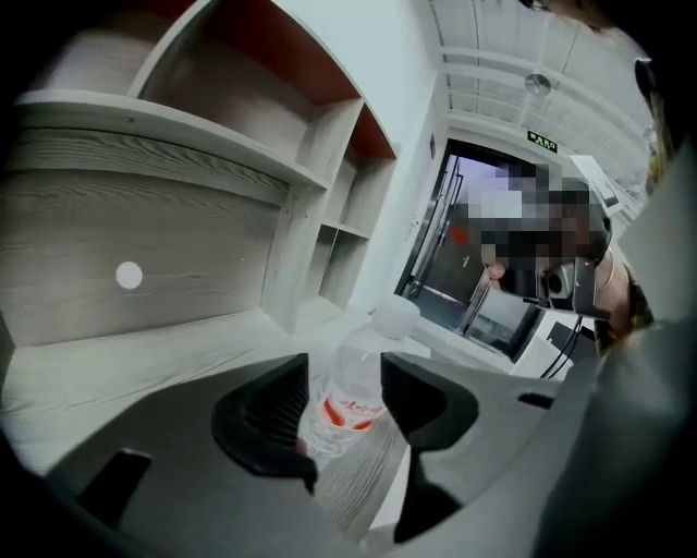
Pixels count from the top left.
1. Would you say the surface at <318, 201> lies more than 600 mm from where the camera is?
no
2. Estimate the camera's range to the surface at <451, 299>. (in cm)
235.3 cm, roughly.
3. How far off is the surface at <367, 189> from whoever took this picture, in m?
Looks like 0.506 m.
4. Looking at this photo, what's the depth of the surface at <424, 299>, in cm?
That's 256.2 cm.
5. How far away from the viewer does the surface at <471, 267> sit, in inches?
86.1 in.
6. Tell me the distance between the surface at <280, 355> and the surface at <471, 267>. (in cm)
Somewhere around 278.9 cm.
